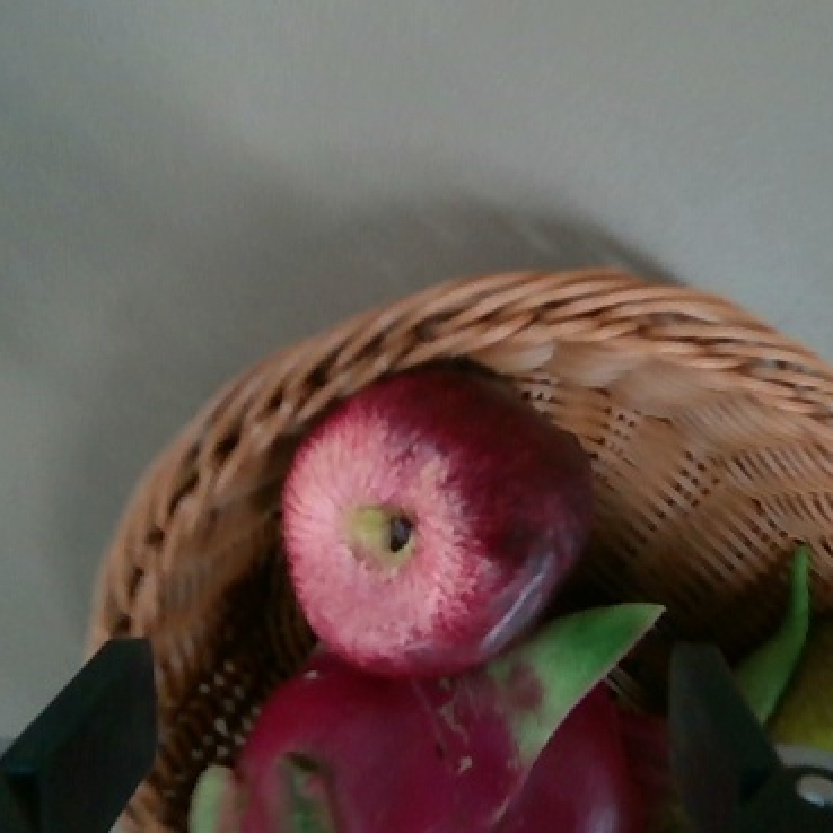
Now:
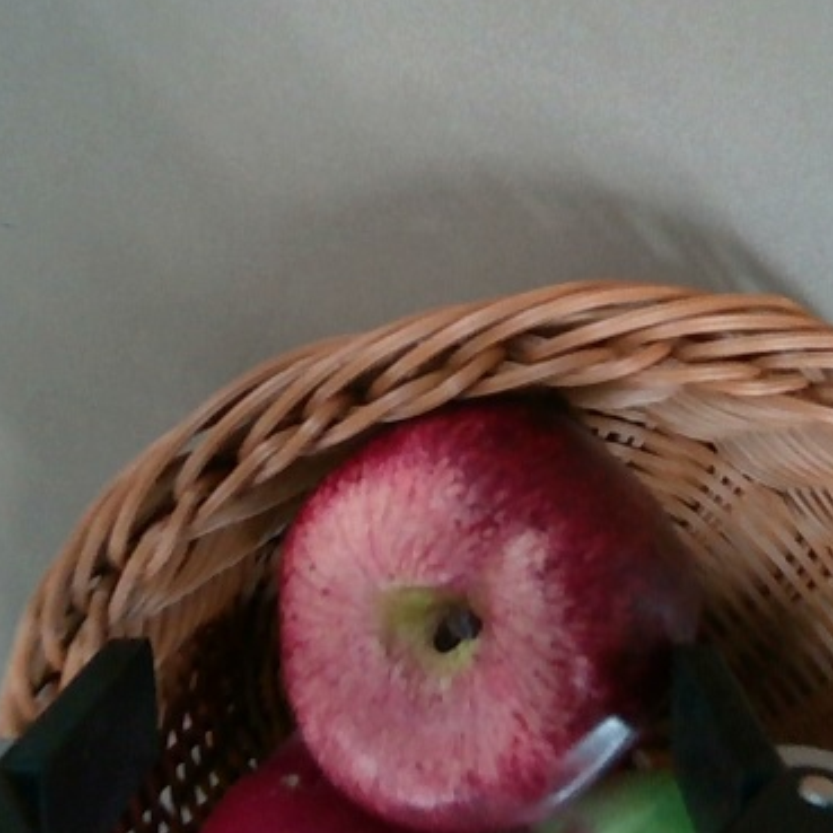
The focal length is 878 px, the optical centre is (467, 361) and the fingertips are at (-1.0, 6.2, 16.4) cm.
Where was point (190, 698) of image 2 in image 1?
[229, 647]
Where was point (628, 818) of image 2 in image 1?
[549, 649]
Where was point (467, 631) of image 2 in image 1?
[406, 533]
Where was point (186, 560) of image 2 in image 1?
[211, 527]
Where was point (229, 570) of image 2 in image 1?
[244, 538]
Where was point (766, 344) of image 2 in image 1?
[605, 301]
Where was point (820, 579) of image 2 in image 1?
[711, 485]
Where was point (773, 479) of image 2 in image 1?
[654, 410]
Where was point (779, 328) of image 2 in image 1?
[610, 289]
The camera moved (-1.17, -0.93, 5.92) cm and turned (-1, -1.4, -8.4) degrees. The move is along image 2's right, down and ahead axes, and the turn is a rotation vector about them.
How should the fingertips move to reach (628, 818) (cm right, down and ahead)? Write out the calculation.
In image 1: (549, 649)
Lens distortion: small
Corrected for the turn = (549, 649) rotated by (1, 1.4, 8.4) degrees = (528, 643)
Shift in y = 643 - 818 = -175 px
Pixels from centre = 643 - 361 = 282 px
Depth = (focal length × move down - pixels from centre × move ahead) / shift = (878 × (-0.93) - 282 × 5.92) / (-175) = (-816.54 - 1669.44) / (-175) = -2485.98 / (-175) = 14.2 cm
Right of the camera = (x - centre x) × depth / focal length = (628 - 467) × 14.2 / 878 = 2.6 cm
Down from the camera = (y - centre y) × depth / focal length = (818 - 361) × 14.2 / 878 = 7.4 cm
From the fingertips = (right, down, depth) - fingertips = (2.6, 7.4, 14.2) - (-1.0, 6.2, 16.4) = (3.6, 1.2, -2.2) cm
If I closed now, would that point be between the fingertips? maybe
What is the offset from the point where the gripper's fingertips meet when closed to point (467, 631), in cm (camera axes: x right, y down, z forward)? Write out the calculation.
In image 1: (406, 533)
Lens distortion: small
Corrected for the turn = (406, 533) rotated by (1, 1.4, 8.4) degrees = (404, 508)
Shift in y = 508 - 631 = -123 px
Pixels from centre = 508 - 361 = 147 px
Depth = (focal length × move down - pixels from centre × move ahead) / shift = (878 × (-0.93) - 147 × 5.92) / (-123) = (-816.54 - 870.24) / (-123) = -1686.78 / (-123) = 13.7 cm
Right of the camera = (x - centre x) × depth / focal length = (467 - 467) × 13.7 / 878 = 0.0 cm
Down from the camera = (y - centre y) × depth / focal length = (631 - 361) × 13.7 / 878 = 4.2 cm
From the fingertips = (right, down, depth) - fingertips = (0.0, 4.2, 13.7) - (-1.0, 6.2, 16.4) = (1.0, -2.0, -2.7) cm
If I closed now, would that point be between the fingertips? no
